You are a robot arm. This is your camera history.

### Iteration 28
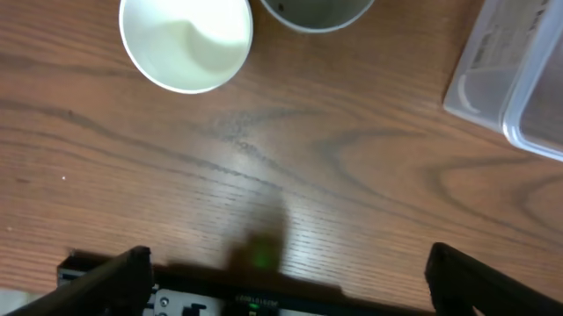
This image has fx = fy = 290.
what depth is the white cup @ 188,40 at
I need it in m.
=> ~0.236 meters.
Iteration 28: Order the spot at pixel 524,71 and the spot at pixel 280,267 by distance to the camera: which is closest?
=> The spot at pixel 524,71.

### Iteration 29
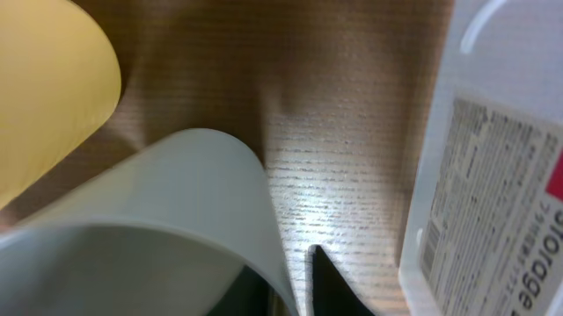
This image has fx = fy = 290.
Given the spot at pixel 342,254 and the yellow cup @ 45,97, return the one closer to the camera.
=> The yellow cup @ 45,97.
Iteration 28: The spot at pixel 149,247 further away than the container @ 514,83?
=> Yep.
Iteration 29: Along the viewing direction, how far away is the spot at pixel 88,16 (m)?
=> ~0.112 meters.
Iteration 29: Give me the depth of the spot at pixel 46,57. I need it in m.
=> ~0.080 meters.
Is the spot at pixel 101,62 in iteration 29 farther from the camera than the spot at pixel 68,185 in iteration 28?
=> Nope.
